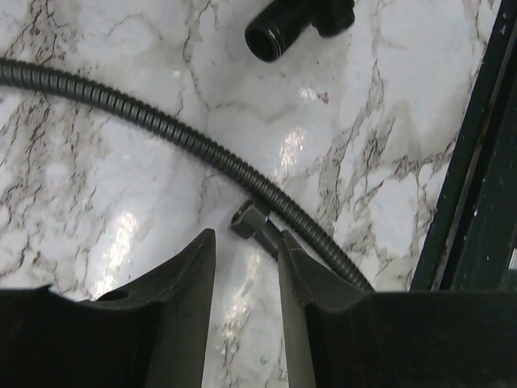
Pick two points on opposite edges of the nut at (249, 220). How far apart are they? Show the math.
Actual span ≈ 2.2 cm
Opposite edges: (238, 235), (262, 203)
Span in the image = √((262 - 238)² + (235 - 203)²) = 40 px
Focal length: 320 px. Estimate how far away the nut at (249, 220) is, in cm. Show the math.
Depth = focal length · actual span / span in the image = 320 · 2.2 / 40 = 17.6 cm
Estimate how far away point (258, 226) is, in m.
0.175
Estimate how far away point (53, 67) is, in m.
0.167
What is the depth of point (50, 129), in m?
0.167
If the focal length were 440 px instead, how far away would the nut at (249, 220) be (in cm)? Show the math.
Depth = focal length · actual span / span in the image = 440 · 2.2 / 40 = 24.2 cm
